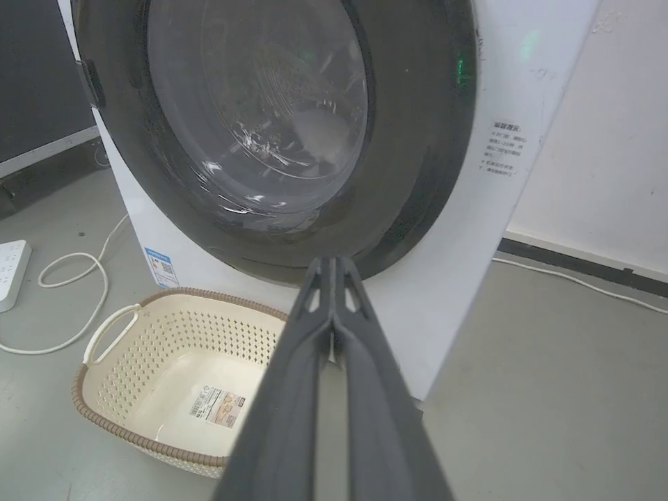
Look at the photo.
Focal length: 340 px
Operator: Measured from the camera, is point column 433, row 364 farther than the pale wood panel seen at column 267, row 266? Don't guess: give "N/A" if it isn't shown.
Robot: N/A
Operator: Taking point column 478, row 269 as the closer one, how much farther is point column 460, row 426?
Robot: Approx. 0.202 m
